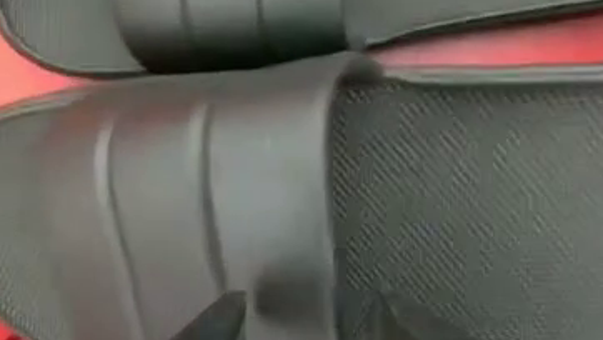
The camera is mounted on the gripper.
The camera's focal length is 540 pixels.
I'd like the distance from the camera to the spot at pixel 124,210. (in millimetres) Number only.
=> 127
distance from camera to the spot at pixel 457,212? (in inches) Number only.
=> 5.7
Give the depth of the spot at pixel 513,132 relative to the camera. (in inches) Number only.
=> 5.6
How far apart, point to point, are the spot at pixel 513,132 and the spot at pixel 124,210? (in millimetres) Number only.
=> 99
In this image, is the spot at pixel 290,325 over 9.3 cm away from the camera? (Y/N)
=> Y.
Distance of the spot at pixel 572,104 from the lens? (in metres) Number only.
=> 0.139
